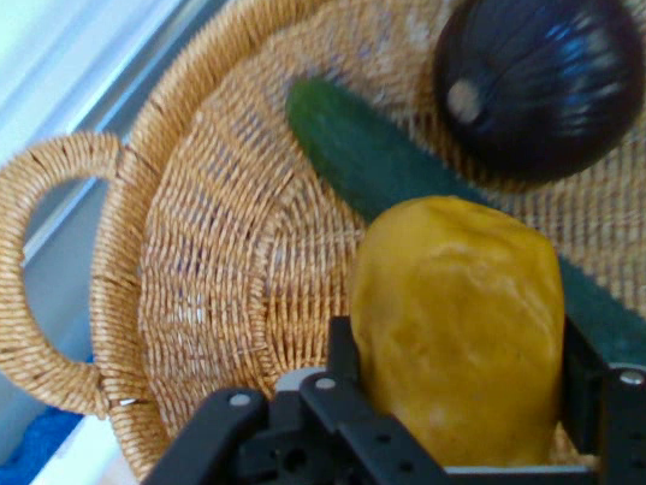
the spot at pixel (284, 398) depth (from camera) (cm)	14
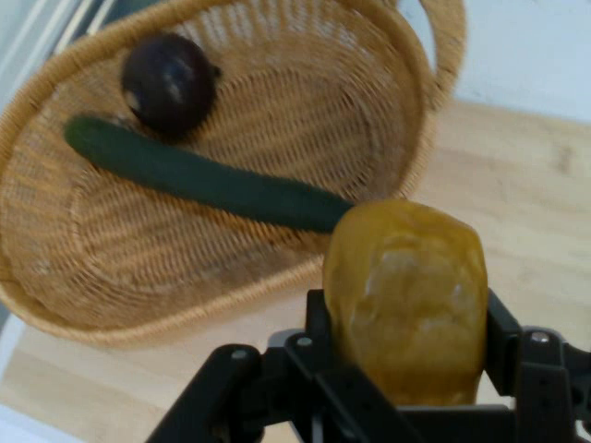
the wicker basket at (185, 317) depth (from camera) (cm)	37
